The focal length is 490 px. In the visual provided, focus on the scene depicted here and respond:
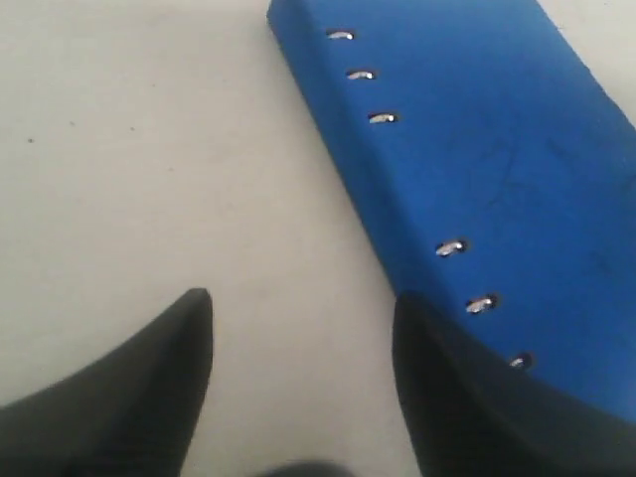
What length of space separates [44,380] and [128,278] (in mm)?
32

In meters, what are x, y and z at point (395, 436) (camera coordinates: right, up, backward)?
(0.023, -0.064, -0.143)

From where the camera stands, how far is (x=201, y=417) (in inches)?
5.13

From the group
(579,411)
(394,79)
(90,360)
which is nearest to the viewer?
(579,411)

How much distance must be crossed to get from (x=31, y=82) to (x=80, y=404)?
0.435 feet

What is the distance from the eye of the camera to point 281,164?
0.572 ft

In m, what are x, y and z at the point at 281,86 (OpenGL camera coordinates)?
(-0.013, 0.050, -0.191)

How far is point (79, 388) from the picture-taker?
0.233 feet

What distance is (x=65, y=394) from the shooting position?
0.07 m

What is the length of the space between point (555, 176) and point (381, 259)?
6.6 centimetres

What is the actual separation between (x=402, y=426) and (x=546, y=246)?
0.07 meters

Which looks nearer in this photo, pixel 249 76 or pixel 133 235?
pixel 133 235

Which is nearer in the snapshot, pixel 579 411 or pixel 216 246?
pixel 579 411

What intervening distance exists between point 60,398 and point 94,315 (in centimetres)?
7.2

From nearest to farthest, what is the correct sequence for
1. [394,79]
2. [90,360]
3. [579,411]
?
1. [579,411]
2. [90,360]
3. [394,79]

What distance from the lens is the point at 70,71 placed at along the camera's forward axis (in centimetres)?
16.7

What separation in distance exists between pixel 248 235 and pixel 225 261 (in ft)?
0.04

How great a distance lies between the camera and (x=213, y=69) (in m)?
0.18

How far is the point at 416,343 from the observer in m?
0.10

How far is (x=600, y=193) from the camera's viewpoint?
169 millimetres

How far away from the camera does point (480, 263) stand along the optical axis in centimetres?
14.4

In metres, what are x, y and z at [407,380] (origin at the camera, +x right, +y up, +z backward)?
(0.021, -0.037, -0.111)
